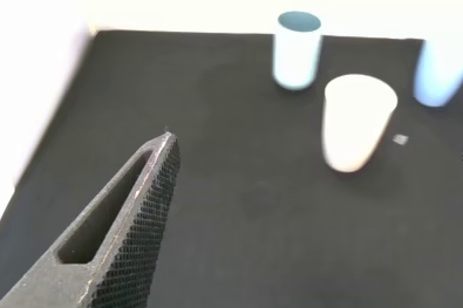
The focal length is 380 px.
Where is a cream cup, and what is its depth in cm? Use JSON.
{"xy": [358, 123], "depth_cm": 41.1}
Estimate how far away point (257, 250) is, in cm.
39.7
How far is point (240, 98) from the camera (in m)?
0.58
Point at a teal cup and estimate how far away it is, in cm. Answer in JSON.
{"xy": [298, 49], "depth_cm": 53.8}
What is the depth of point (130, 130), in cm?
51.3
